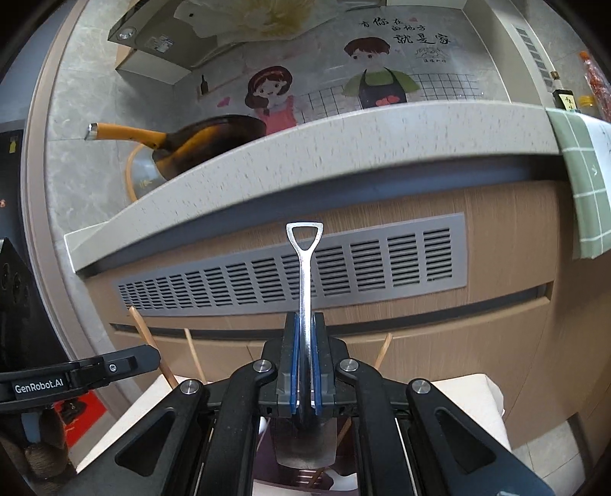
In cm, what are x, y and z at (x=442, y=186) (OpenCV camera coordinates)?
(13.3, -7.1, 19.1)

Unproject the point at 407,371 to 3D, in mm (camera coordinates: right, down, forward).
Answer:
(133, 146, 258)

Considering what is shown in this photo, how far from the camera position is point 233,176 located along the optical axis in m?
0.214

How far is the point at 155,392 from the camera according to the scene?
1.116ft

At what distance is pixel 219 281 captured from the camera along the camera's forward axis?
0.936ft

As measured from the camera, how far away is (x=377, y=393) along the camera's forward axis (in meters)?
0.064

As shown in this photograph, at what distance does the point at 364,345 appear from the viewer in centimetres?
26.4

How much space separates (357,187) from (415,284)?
11.6cm

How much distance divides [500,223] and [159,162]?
64.6cm

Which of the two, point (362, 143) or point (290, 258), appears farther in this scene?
point (290, 258)

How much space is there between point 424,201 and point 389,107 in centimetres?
9.4

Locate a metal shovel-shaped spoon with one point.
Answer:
[304,267]

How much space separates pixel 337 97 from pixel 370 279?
70.8 cm

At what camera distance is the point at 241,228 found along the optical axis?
10.11 inches

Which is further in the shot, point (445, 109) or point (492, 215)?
point (492, 215)

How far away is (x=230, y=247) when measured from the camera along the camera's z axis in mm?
268

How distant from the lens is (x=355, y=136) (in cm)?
17.7

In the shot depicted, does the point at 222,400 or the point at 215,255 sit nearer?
the point at 222,400
